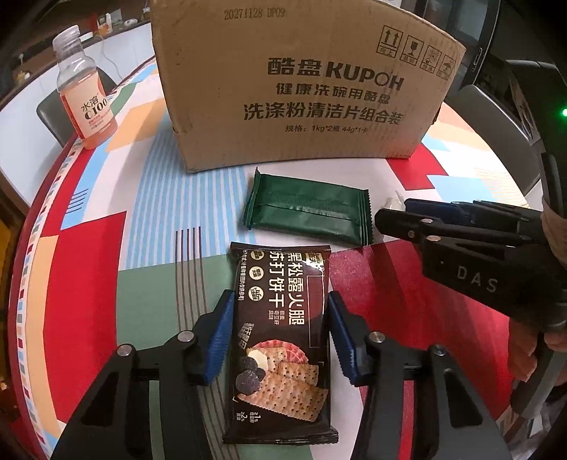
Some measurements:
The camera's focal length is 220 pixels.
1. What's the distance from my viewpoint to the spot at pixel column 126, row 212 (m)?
0.153
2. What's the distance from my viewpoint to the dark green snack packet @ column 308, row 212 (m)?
0.150
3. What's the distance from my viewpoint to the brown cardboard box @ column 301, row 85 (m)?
0.118
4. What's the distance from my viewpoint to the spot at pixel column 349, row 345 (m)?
0.076
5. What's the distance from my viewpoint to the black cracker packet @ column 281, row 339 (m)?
0.101
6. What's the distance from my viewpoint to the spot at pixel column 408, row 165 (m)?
0.201
